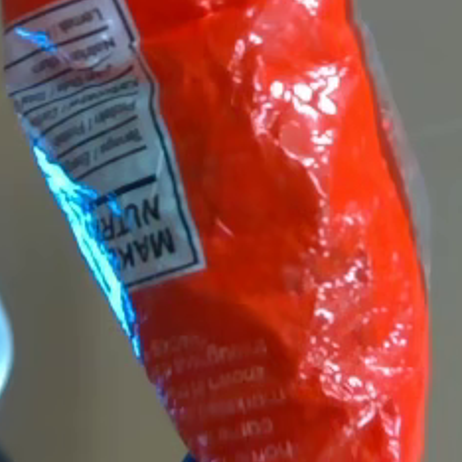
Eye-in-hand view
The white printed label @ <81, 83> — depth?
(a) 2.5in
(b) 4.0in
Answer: a
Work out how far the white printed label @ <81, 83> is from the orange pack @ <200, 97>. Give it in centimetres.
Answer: 1.2cm.
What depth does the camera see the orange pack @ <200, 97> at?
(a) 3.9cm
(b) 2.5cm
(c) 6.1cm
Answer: c
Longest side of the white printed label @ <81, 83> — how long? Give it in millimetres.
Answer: 29mm.
